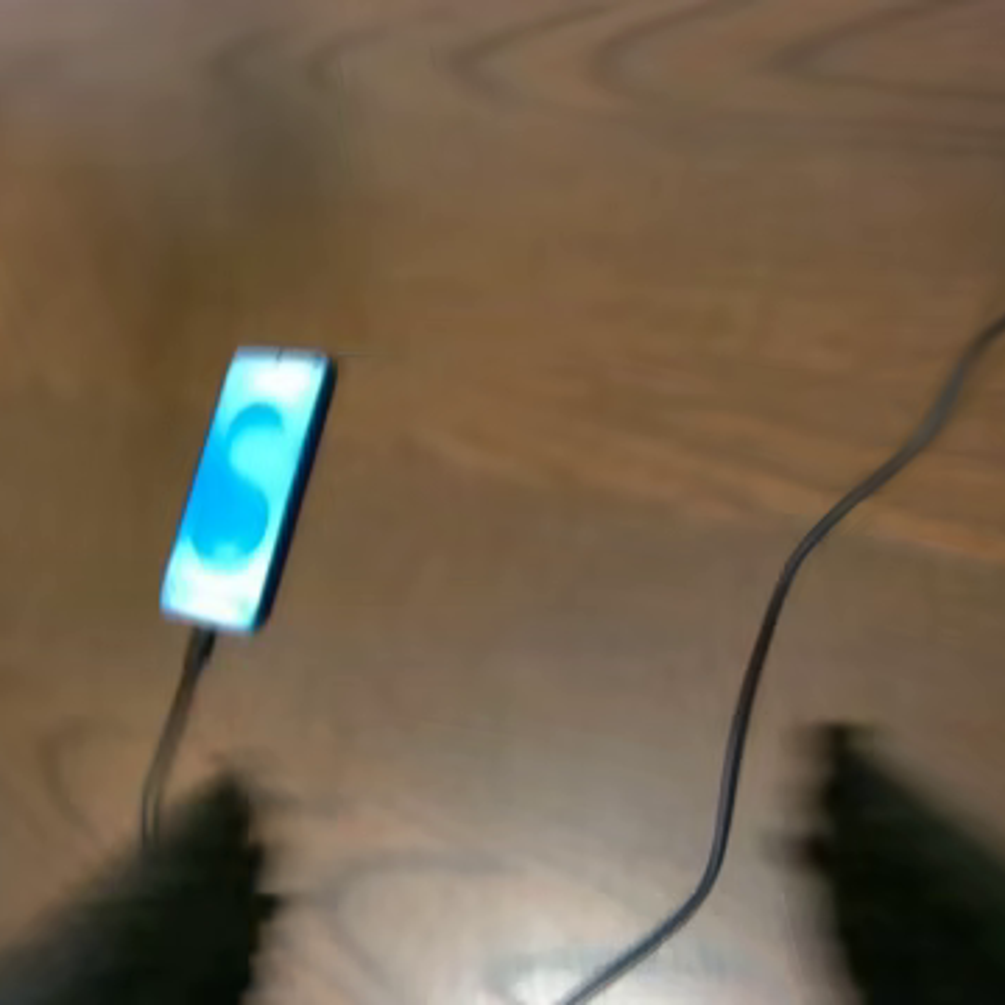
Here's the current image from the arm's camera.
Along its longest axis, the phone measures 16.7cm.
The range from the camera to the phone is 51.2cm.
